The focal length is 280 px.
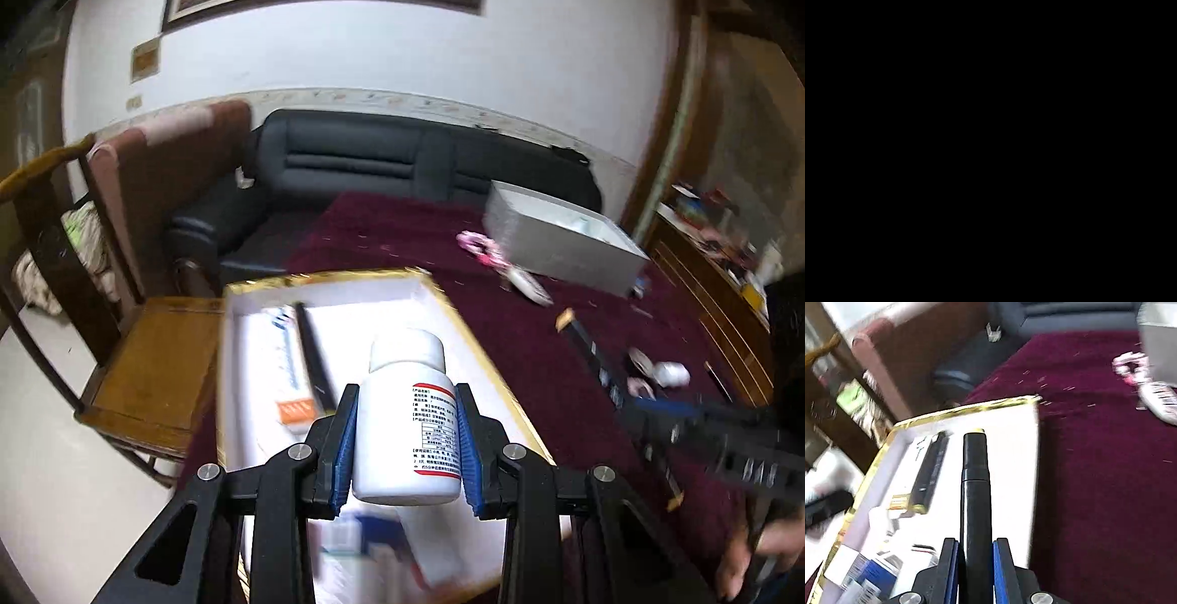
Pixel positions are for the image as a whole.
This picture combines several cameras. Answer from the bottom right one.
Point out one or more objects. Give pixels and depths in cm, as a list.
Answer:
- pen already there (931, 470): 35.2 cm
- box (1035, 461): 27.4 cm
- black marker (974, 542): 11.0 cm

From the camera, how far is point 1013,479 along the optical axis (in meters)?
0.32

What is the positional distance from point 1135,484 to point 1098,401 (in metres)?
0.15

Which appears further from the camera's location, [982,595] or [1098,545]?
[1098,545]

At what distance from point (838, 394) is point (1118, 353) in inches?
103.38

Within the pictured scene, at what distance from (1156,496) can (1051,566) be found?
0.410 feet

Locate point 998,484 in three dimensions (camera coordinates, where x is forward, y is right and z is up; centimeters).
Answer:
(31.7, 0.9, -3.6)

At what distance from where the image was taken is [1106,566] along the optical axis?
20.7 cm

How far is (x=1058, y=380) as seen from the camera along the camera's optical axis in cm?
44.4

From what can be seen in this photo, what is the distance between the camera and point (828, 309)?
98.22 inches

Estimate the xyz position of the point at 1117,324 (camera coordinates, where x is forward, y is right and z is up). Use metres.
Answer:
(1.105, 0.601, 0.617)

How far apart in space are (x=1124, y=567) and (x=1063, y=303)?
1372 mm

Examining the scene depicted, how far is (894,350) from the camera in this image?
1.17 meters

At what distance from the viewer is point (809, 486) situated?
0.16 meters

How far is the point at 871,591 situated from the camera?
21.6 centimetres

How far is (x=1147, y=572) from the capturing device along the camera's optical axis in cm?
18.8

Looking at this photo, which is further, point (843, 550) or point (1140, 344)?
point (1140, 344)
